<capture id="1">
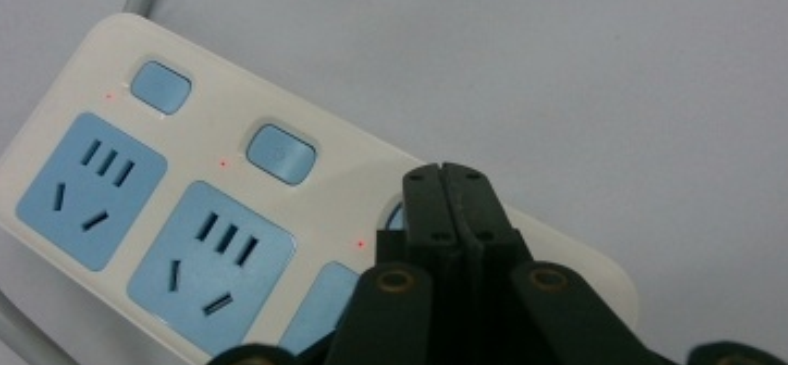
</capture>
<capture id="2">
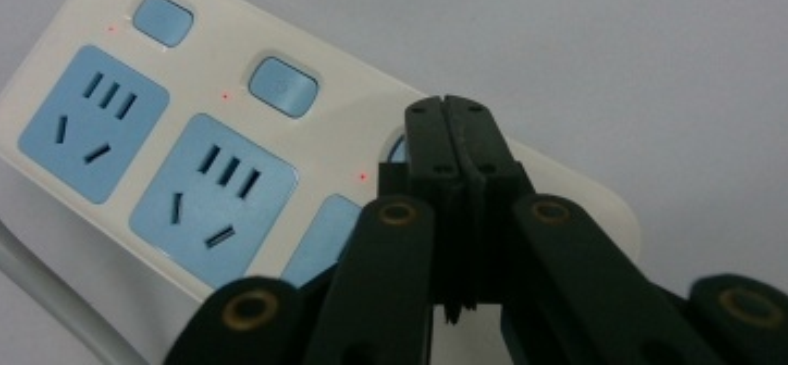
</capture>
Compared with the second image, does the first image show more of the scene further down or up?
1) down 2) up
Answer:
2
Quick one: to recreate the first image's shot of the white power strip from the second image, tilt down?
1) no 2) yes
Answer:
1
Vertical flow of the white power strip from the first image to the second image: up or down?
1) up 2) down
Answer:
1
